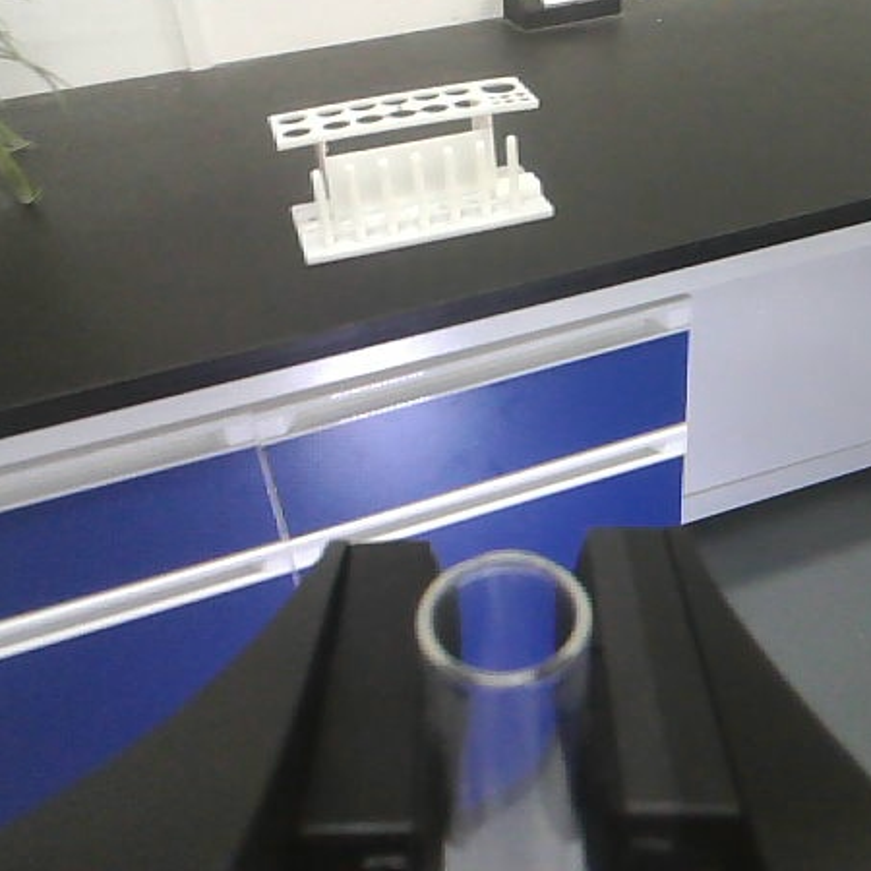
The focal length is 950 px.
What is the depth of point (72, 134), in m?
1.07
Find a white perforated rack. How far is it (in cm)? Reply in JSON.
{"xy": [432, 188], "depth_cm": 82.0}
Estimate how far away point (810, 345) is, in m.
1.45
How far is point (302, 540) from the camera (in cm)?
82.5
